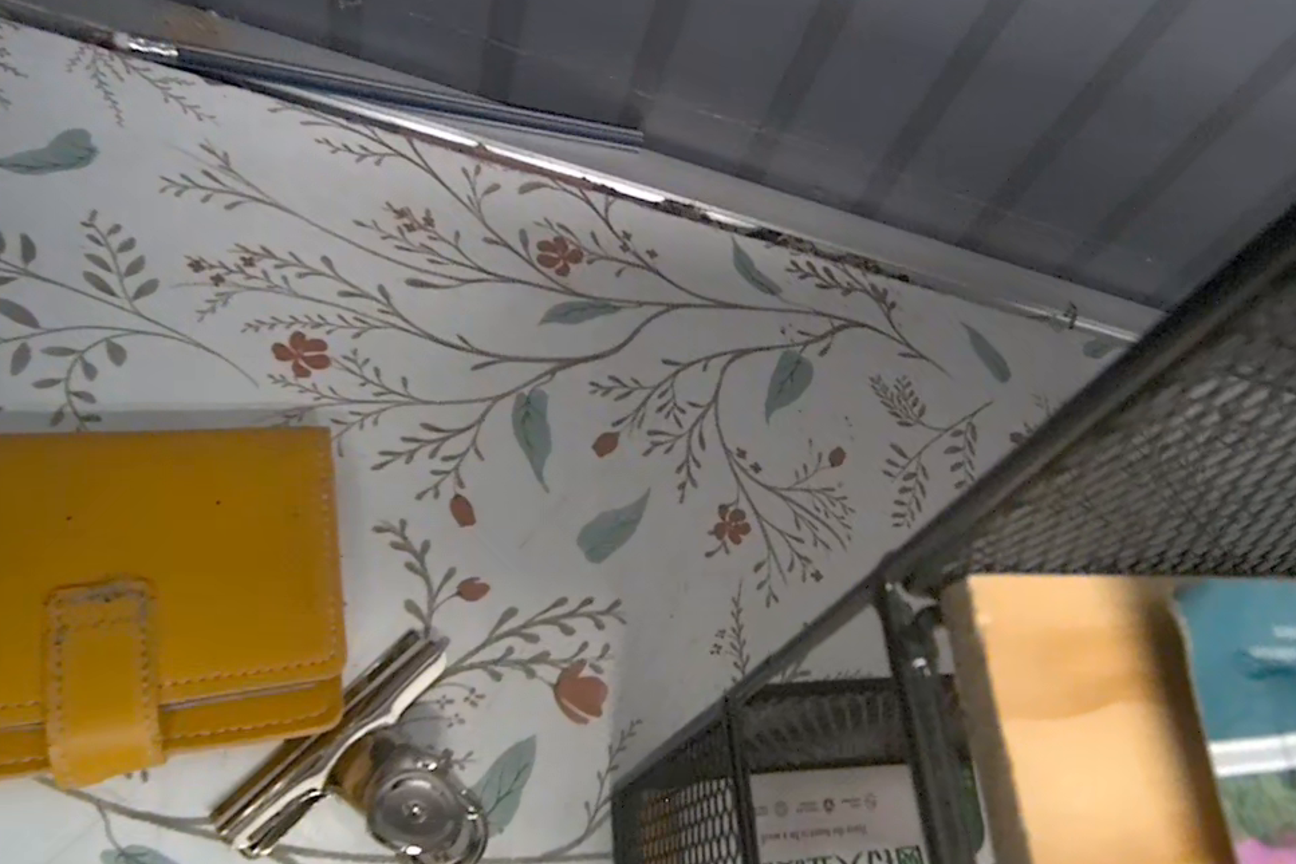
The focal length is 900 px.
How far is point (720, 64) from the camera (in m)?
0.36
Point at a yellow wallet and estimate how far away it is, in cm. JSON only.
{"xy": [71, 603], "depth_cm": 21.0}
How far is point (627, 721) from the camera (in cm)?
26.9
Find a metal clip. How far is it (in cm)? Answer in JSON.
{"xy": [363, 773], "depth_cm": 23.0}
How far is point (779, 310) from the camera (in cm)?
35.1
